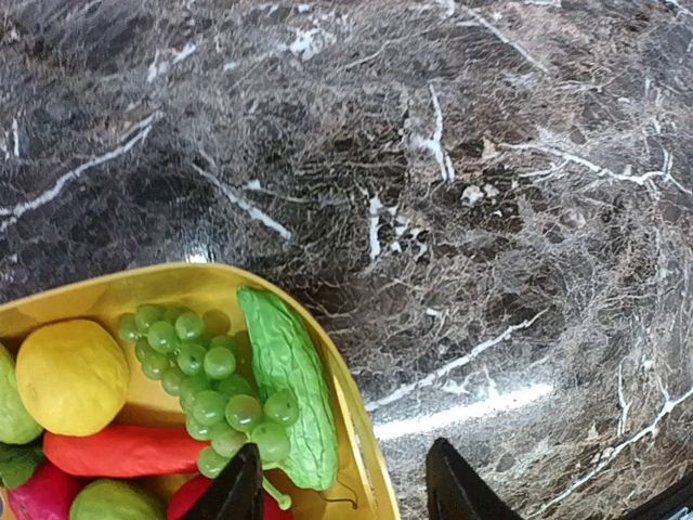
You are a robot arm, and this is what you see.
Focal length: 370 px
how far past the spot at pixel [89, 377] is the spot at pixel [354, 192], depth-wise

61 mm

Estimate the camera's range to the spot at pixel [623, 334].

237 mm

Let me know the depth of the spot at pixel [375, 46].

237 mm

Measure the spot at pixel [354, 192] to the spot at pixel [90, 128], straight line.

212 mm

